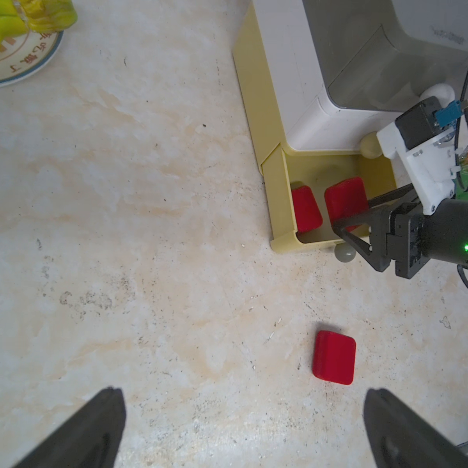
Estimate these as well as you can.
Question: sideways offset the red box near <335, 346> vs gripper
(Unit: mm) A rough figure will do.
Answer: 130 mm to the right

Question: how far do the fingers have to go forward to get to the red box near <335, 346>
(Unit: mm) A rough figure will do.
Answer: roughly 186 mm

